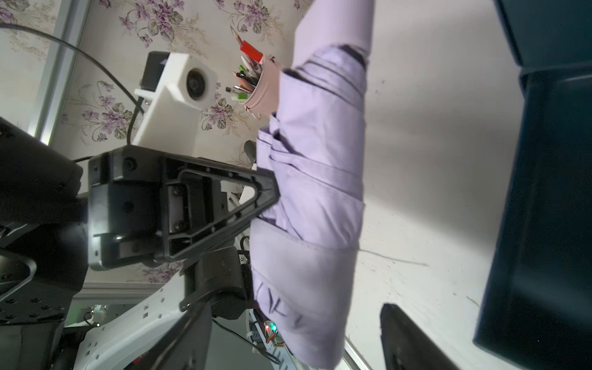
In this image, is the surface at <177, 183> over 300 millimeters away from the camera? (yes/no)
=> No
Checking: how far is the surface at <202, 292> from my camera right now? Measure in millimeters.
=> It's roughly 281 millimeters from the lens.
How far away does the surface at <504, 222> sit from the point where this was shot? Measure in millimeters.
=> Roughly 160 millimeters from the viewpoint.
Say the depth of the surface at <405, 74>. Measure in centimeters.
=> Depth: 30.3 centimeters.
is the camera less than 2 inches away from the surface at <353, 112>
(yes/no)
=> No
